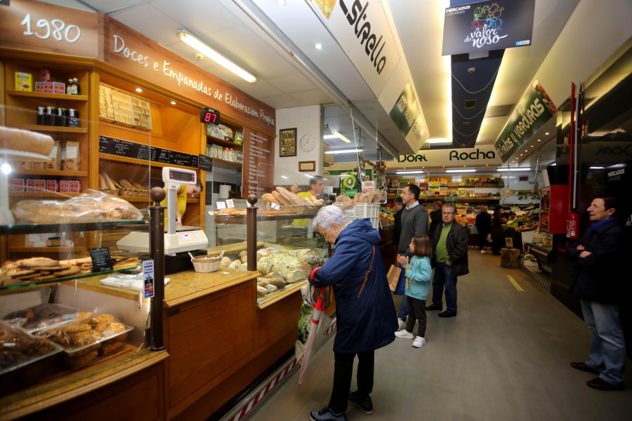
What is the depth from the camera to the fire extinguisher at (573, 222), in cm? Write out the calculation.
Edges: (573, 209), (573, 239)
Actual span parallel to the image plane ~ 39.2 cm
Apparent span = 239 - 209 = 30 px
Focal length ~ 310 px
Distance = focal length * actual span / apparent span = 310 * 39.2 / 30 = 405.1 cm
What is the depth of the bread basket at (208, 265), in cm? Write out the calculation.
Edges: (191, 260), (221, 259)
Actual span parallel to the image plane ~ 23.0 cm
Apparent span = sqrt((221 - 191)**2 + (260 - 259)**2) = 30 px
Distance = focal length * actual span / apparent span = 310 * 23.0 / 30 = 237.7 cm
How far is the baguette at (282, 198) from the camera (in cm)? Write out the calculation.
Edges: (272, 191), (291, 205)
Actual span parallel to the image plane ~ 27.5 cm
Apparent span = sqrt((291 - 272)**2 + (205 - 191)**2) = 24 px
Distance = focal length * actual span / apparent span = 310 * 27.5 / 24 = 355.2 cm
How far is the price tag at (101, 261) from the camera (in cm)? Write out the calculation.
Edges: (99, 247), (103, 271)
Actual span parallel to the image plane ~ 11.0 cm
Apparent span = sqrt((103 - 99)**2 + (271 - 247)**2) = 24 px
Distance = focal length * actual span / apparent span = 310 * 11.0 / 24 = 142.1 cm
